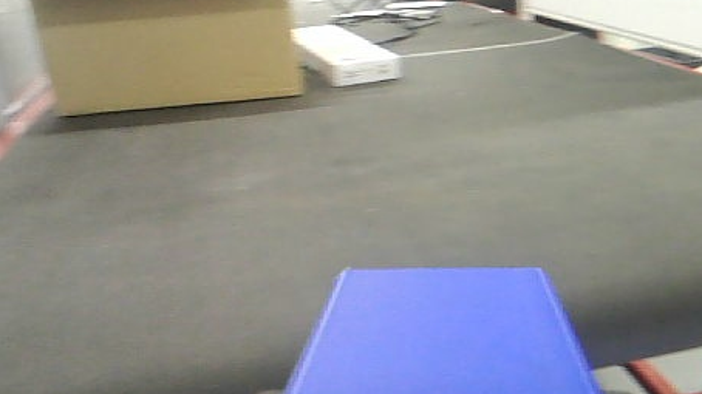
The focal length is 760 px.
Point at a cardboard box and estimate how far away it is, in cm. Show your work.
Position in the image: (152, 39)
Endpoints: (44, 48), (289, 26)
Size in pixels = √((289 - 44)² + (48 - 26)²) = 246 px
Real size ≈ 42.5 cm
Depth = focal length × real size / size in pixels = 760 × 42.5 / 246 = 131.3 cm
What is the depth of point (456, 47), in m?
1.935
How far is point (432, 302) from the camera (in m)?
0.139
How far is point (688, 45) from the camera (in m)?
1.588
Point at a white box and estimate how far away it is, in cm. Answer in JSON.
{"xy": [345, 57], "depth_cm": 160.0}
